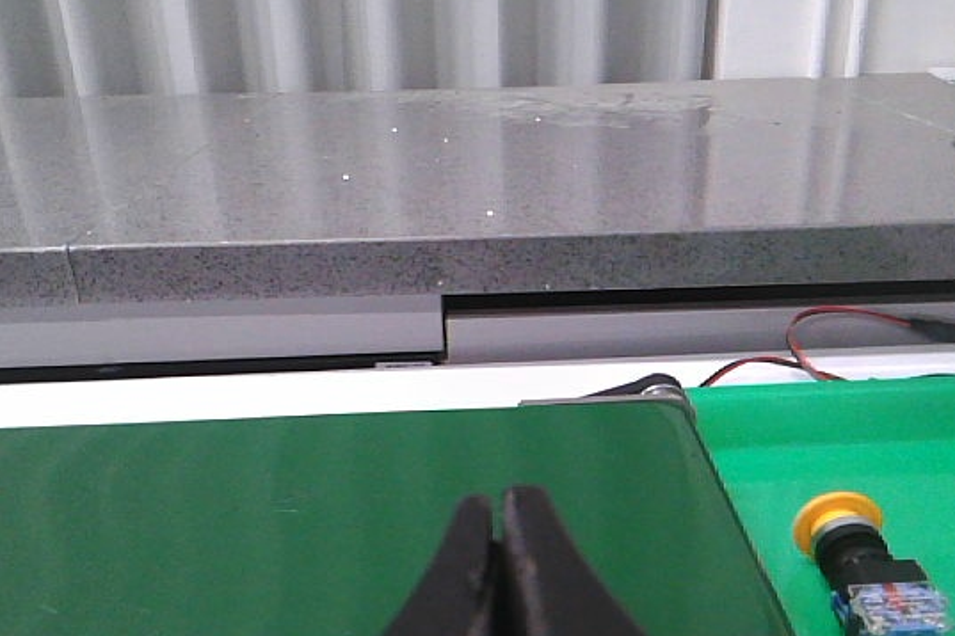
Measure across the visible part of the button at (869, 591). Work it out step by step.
Real size ≈ 3.8 cm
Edge pixels: (831, 607), (923, 569)
Apparent size = √((923 - 831)² + (607 - 569)²) = 100 px
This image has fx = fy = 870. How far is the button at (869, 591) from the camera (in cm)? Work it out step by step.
Distance from the camera = focal length × real size / apparent size = 870 × 3.8 / 100 = 33.1 cm
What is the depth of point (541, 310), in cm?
59.2
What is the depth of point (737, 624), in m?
0.273
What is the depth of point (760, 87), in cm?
95.8
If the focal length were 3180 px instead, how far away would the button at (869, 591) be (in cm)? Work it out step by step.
Distance from the camera = focal length × real size / apparent size = 3180 × 3.8 / 100 = 120.8 cm
